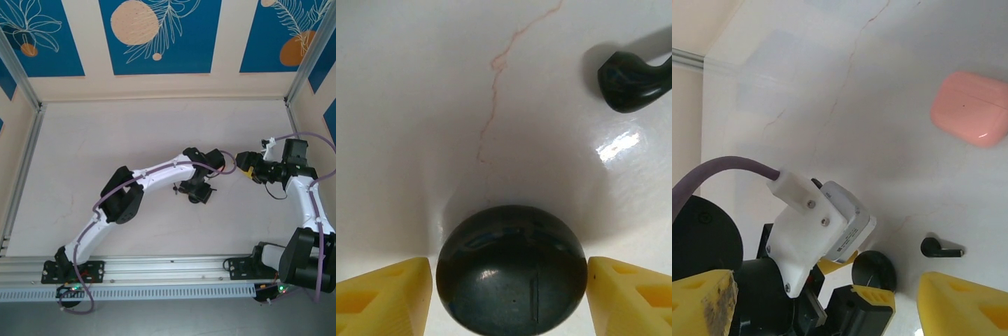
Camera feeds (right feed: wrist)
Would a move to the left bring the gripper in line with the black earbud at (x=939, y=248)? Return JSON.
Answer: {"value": false}
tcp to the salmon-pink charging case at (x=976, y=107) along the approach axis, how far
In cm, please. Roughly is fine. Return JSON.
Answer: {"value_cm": 13}
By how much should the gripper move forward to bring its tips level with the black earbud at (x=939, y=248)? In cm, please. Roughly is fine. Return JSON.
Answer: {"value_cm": 12}
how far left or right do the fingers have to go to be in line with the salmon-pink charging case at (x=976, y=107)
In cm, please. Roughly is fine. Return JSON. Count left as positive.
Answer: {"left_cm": -10}
